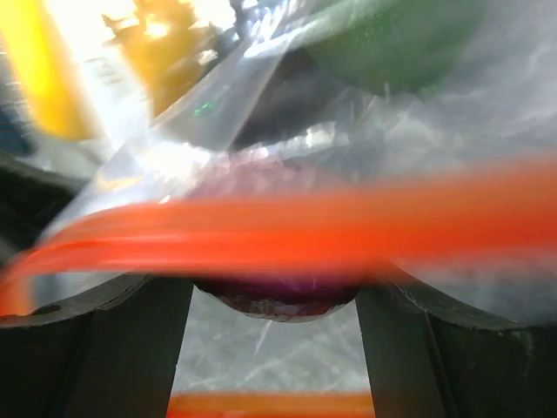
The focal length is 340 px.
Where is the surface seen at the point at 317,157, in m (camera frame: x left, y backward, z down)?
(-0.017, -0.184, -0.027)

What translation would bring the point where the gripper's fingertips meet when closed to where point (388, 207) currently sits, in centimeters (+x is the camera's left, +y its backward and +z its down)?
(-5.7, -2.1, -1.8)

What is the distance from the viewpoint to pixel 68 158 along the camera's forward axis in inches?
11.68

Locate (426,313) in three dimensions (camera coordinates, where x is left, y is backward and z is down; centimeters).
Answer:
(-3.1, -7.4, 2.3)

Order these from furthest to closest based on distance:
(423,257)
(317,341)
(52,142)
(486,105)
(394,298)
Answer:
1. (52,142)
2. (317,341)
3. (423,257)
4. (486,105)
5. (394,298)

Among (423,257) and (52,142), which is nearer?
(423,257)

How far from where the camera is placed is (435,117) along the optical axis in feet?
0.510

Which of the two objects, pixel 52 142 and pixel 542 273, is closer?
pixel 542 273

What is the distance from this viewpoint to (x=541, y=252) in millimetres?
147

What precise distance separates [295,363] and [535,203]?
6.53 inches

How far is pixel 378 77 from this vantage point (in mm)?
162

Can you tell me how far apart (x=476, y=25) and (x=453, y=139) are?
0.047 m

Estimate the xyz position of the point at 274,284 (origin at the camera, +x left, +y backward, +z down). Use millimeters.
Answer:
(3, -107, 24)

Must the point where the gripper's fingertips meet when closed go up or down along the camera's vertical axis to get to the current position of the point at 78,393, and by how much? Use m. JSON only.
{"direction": "down", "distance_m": 0.019}

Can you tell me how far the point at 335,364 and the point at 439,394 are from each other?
0.156 m

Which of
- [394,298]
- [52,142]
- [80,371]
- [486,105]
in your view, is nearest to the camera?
[80,371]

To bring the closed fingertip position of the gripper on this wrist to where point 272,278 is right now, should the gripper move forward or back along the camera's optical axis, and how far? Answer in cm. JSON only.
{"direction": "back", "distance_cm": 4.2}

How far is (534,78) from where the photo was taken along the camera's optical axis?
0.445ft

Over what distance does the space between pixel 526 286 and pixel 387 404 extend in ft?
0.324

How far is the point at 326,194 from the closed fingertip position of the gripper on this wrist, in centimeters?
4.9

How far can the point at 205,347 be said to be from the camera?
264 millimetres

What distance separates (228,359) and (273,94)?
192mm

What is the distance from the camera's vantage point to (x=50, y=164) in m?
0.310

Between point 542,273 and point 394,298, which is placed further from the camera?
point 542,273

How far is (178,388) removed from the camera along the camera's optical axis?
0.960 ft

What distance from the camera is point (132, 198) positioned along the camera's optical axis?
155 mm

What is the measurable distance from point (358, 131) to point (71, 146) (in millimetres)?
249
